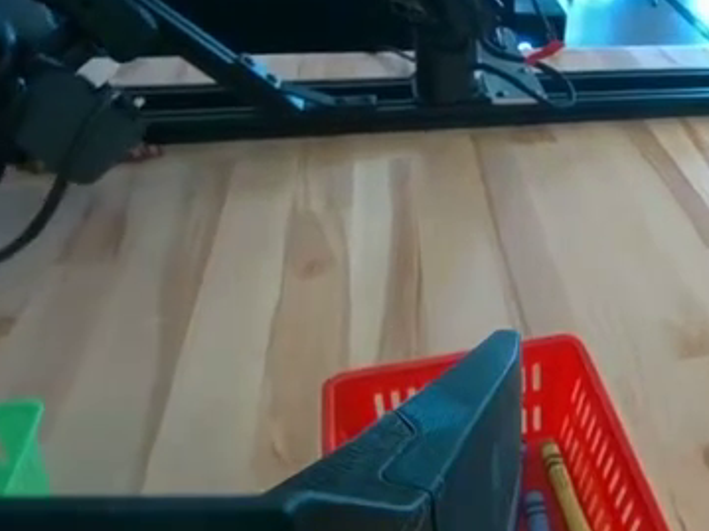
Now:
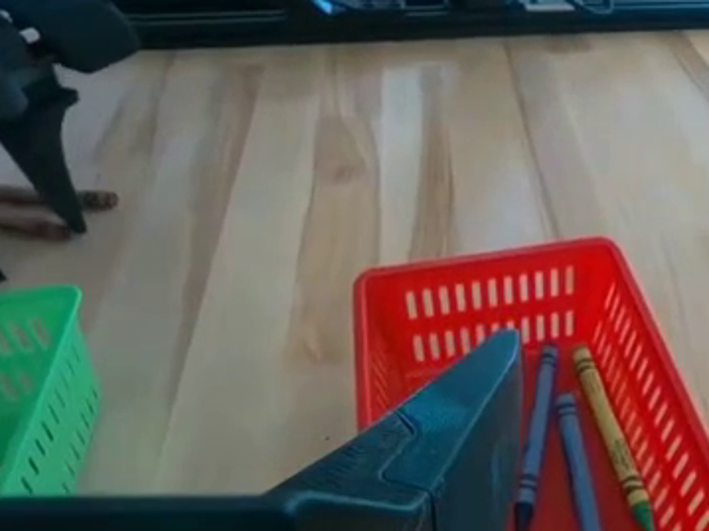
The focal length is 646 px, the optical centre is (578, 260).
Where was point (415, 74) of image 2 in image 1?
[385, 166]
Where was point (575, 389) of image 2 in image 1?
[544, 486]
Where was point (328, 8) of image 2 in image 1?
[301, 105]
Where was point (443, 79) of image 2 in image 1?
[412, 171]
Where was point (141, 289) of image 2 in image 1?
[103, 393]
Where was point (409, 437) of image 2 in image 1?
on the gripper
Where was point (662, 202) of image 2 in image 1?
[627, 290]
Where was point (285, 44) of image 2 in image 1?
[257, 138]
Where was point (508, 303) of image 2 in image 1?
hidden
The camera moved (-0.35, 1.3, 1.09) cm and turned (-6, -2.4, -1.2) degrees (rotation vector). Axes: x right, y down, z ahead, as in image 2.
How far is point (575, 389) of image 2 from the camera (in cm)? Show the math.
In image 1: (544, 486)
Lens distortion: small
Without the rotation = (544, 486) rotated by (6, 2.4, 1.2) degrees = (568, 412)
Disparity in y = 412 - 389 = 23 px
Pixels from centre = 412 - 260 = 152 px
Depth = (focal length * move down - pixels from centre * move ahead) / disparity = (646 * 1.3 - 152 * 1.09) / 23 = (839.8 - 165.68) / 23 = 674.12 / 23 = 29.3 cm
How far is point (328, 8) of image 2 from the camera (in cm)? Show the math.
In image 1: (301, 105)
Lens distortion: small
Without the rotation = (301, 105) rotated by (6, 2.4, 1.2) degrees = (328, 29)
Disparity in y = 29 - 8 = 21 px
Pixels from centre = 29 - 260 = -231 px
Depth = (focal length * move down - pixels from centre * move ahead) / disparity = (646 * 1.3 - (-231) * 1.09) / 21 = (839.8 - (-251.79)) / 21 = 1091.59 / 21 = 52.0 cm
